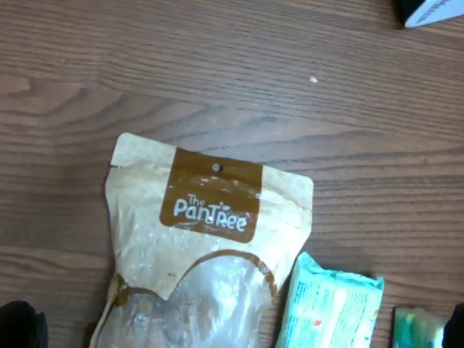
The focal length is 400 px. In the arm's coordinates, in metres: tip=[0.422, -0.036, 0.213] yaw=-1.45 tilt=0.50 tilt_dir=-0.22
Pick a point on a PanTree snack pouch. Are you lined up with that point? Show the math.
PanTree snack pouch: pixel (212, 214)
Where the gripper would land: (181, 235)
Error right in the image ≈ 0.023 m
Error up in the image ≈ 0.015 m
Image right, in the arm's axes = (cos(yaw), sin(yaw)) = (cos(-1.45), sin(-1.45)) = (0.121, -0.993)
Image up, in the arm's axes = (-sin(yaw), cos(yaw)) = (0.993, 0.121)
Move = error right × image right + error up × image up = 0.023 × (0.121, -0.993) + 0.015 × (0.993, 0.121) = (0.018, -0.021) m
Target = tip + move = (0.422, -0.036) + (0.018, -0.021) = (0.440, -0.057) m
Distance to move = √(0.018² + (-0.021)²) = 0.028 m
Lined up (within 0.02 m)? 0.028 ≥ 0.02, so no
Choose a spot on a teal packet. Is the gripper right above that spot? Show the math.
Teal packet: pixel (333, 305)
Where the gripper would land: (181, 235)
Error right in the image ≈ 0.116 m
Error up in the image ≈ -0.054 m
Image right, in the arm's axes = (cos(yaw), sin(yaw)) = (cos(-1.45), sin(-1.45)) = (0.121, -0.993)
Image up, in the arm's axes = (-sin(yaw), cos(yaw)) = (0.993, 0.121)
Move = error right × image right + error up × image up = 0.116 × (0.121, -0.993) + (-0.054) × (0.993, 0.121) = (-0.040, -0.122) m
Target = tip + move = (0.422, -0.036) + (-0.040, -0.122) = (0.382, -0.158) m
Distance to move = √((-0.040)² + (-0.122)²) = 0.128 m
Lined up (within 0.02 m)? 0.128 ≥ 0.02, so no
